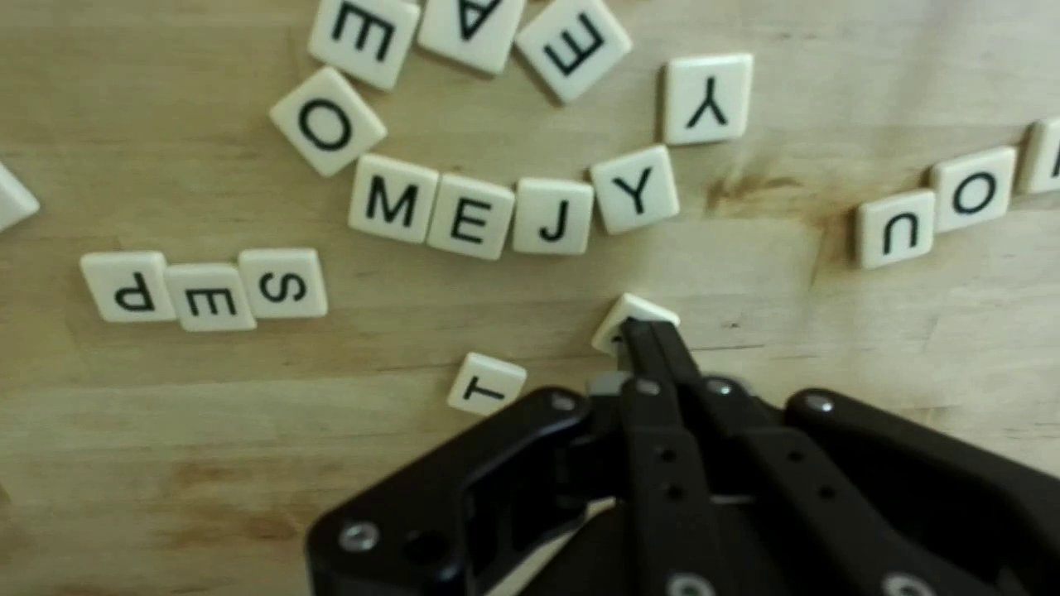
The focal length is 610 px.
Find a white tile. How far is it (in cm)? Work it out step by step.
Pixel: (321, 117)
Endpoints: (297, 149), (359, 96)
Size in pixels = √((359 − 297)² + (149 − 96)²) = 82 px
Actual size ≈ 1.9 cm
Distance = focal length × actual size / size in pixels = 610 × 1.9 / 82 = 14.1 cm
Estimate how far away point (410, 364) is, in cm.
17.6
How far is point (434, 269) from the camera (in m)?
0.160
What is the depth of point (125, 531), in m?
0.205
